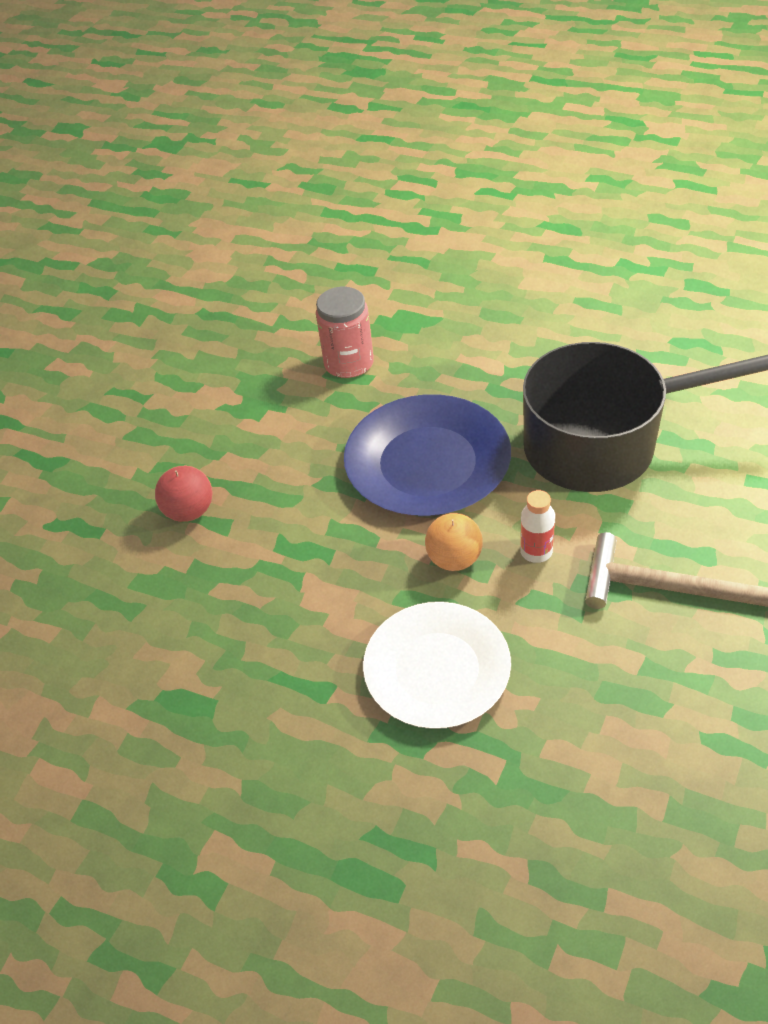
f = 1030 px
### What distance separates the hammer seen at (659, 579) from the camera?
Approx. 136 centimeters.

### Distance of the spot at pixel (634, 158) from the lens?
Approx. 205 centimeters.

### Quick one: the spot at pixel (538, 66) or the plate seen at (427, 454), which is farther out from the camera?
The spot at pixel (538, 66).

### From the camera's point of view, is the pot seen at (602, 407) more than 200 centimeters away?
No.

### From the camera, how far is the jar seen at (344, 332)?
Approx. 162 centimeters.

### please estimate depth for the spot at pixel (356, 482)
Approx. 152 centimeters.

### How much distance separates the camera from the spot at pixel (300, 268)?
Approx. 191 centimeters.

